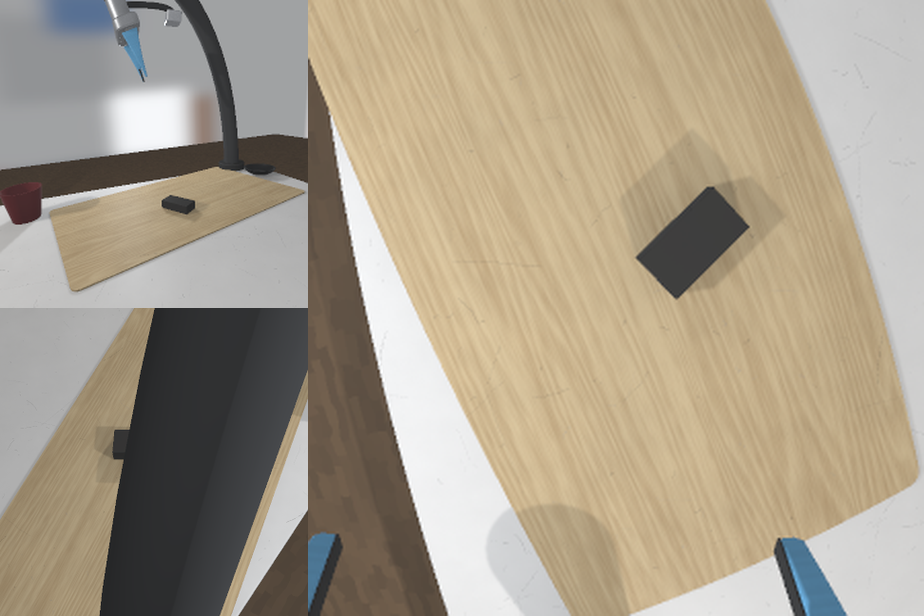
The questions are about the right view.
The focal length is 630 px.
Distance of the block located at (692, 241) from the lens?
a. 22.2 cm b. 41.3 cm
b
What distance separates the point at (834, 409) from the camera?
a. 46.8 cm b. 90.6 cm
a
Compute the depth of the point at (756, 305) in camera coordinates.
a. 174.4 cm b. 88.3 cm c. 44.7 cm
c
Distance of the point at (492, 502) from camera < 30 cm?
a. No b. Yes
a
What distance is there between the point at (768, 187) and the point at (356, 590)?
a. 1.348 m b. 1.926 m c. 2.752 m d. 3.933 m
a
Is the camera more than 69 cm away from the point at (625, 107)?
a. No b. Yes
a
